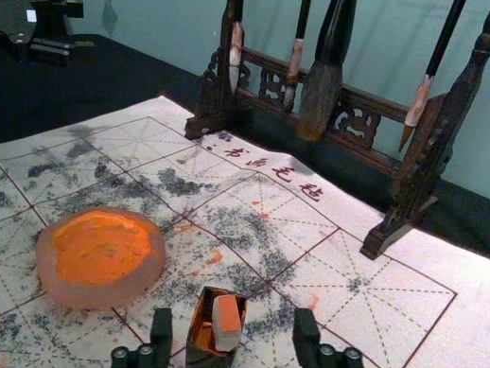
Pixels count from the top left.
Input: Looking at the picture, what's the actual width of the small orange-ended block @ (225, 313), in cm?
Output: 1.3 centimeters
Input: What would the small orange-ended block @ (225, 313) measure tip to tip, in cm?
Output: 2.7 centimeters
